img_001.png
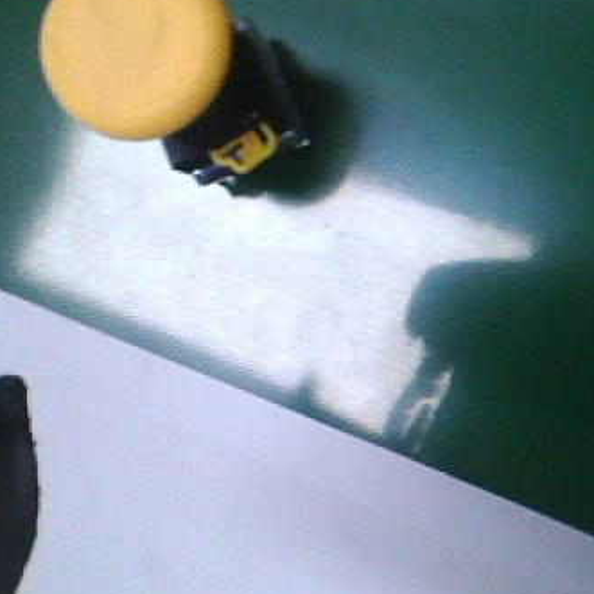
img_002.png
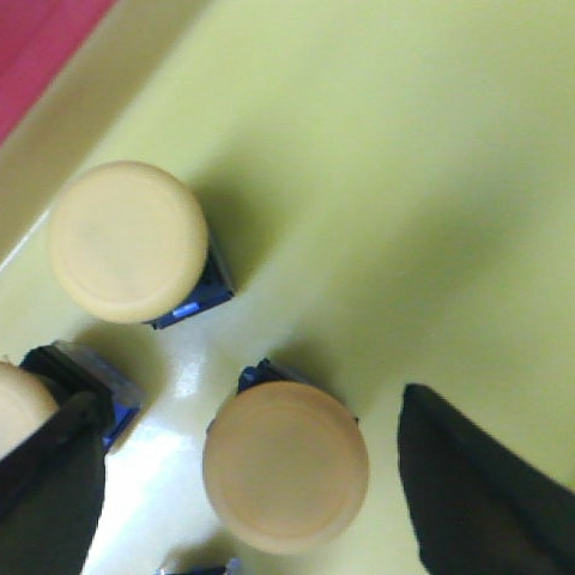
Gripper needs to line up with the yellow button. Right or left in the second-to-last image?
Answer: left
